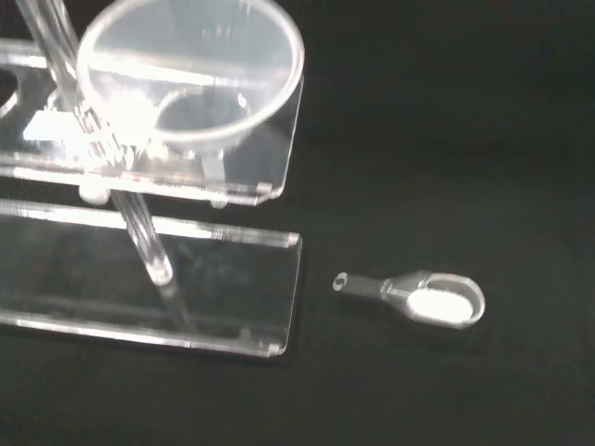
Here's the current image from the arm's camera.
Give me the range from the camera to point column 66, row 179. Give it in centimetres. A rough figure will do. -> It's roughly 26 centimetres from the lens.
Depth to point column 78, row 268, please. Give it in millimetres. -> It's about 427 millimetres away.
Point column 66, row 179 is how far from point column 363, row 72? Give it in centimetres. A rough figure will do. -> Best guess: 36 centimetres.
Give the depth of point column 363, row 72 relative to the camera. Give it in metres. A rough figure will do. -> I'd say 0.55 metres.
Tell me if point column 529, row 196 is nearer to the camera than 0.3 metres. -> no
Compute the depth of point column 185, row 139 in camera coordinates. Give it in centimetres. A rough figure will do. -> It's 22 centimetres away.
